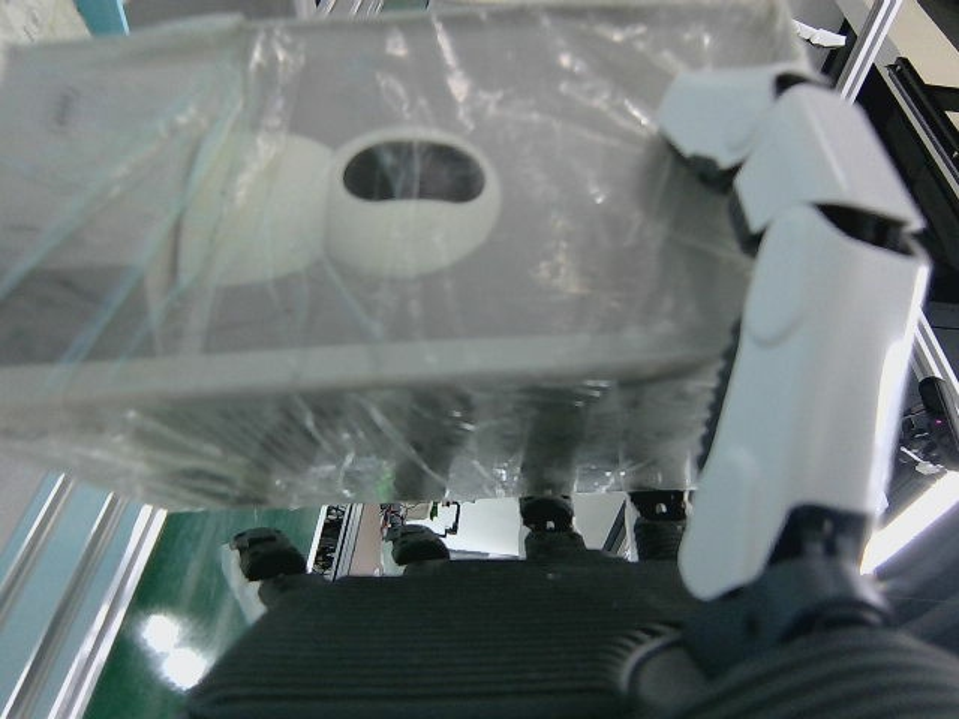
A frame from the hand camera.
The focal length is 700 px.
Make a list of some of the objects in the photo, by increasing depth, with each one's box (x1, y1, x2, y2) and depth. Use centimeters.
1. white plastic part: [679, 207, 929, 599]; 9.8 cm
2. white plastic part: [734, 84, 923, 234]; 11.3 cm
3. white plastic part: [658, 64, 815, 171]; 14.4 cm
4. white plastic part: [325, 127, 500, 279]; 16.9 cm
5. white plastic part: [178, 135, 331, 286]; 17.9 cm

